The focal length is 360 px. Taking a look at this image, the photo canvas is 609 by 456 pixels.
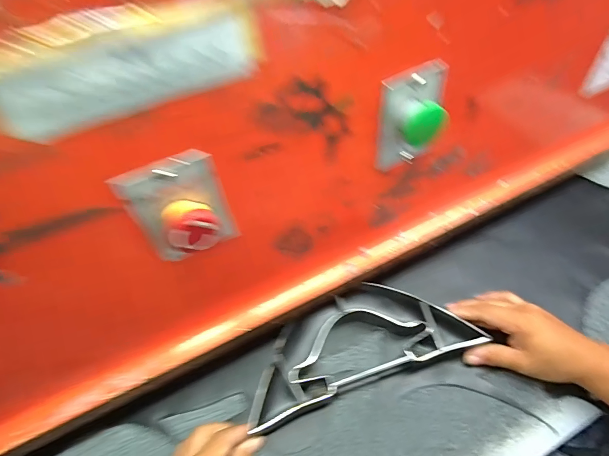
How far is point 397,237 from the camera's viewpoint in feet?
1.461

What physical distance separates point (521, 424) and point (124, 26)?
1.559 ft

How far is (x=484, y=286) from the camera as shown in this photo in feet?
1.594

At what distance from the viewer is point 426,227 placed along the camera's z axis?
0.455 meters

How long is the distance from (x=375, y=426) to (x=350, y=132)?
0.304m

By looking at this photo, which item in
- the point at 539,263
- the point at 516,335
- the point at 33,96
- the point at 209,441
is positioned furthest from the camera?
the point at 539,263

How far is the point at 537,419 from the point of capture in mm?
365

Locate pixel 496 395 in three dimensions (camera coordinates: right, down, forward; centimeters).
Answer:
(20.9, 18.1, 38.5)

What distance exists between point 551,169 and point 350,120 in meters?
0.380

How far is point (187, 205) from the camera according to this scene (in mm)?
276

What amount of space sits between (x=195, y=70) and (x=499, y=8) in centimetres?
24.9

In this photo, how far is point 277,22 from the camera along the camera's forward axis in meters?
0.212

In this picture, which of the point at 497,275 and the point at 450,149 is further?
the point at 497,275

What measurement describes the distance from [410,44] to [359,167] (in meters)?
0.109

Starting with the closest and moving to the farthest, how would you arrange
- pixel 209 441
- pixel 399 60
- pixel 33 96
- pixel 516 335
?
pixel 33 96 < pixel 399 60 < pixel 209 441 < pixel 516 335

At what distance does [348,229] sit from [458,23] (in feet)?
0.702

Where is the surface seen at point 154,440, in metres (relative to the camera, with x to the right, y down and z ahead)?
(-0.165, 0.234, 0.391)

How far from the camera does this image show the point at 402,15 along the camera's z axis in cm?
24.8

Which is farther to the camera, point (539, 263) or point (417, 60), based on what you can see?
point (539, 263)

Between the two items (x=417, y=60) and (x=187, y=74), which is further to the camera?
(x=417, y=60)

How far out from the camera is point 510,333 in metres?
0.383

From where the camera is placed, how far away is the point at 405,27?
10.05 inches

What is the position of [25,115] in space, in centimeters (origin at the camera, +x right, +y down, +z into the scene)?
(-14.7, -5.9, 18.7)
